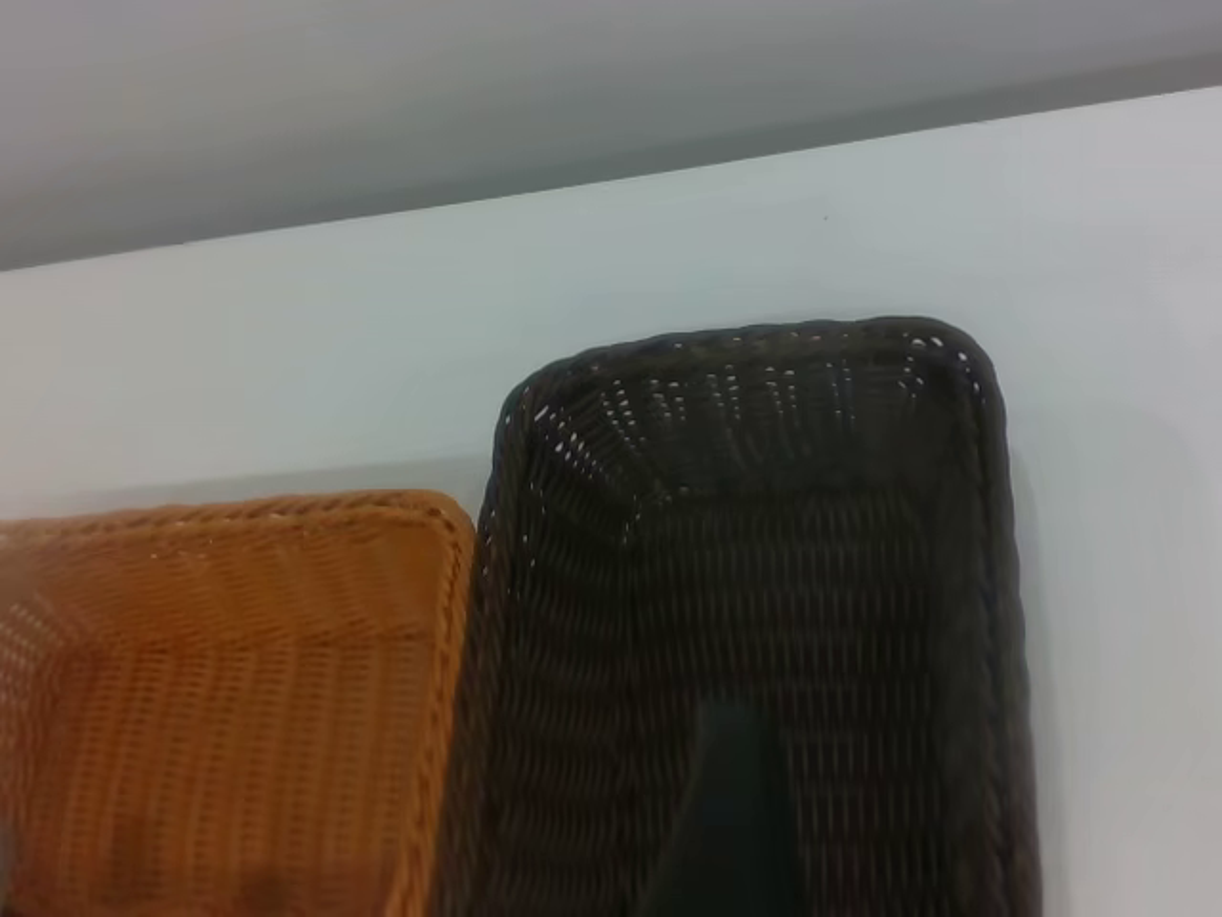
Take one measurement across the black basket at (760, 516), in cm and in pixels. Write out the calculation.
Physical size ≈ 20.0 cm
Opposite edges: (470, 618), (1020, 618)
Apparent size = 1020 − 470 = 550 px
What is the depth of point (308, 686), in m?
0.556
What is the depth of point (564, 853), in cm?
46.9
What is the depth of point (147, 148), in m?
0.775
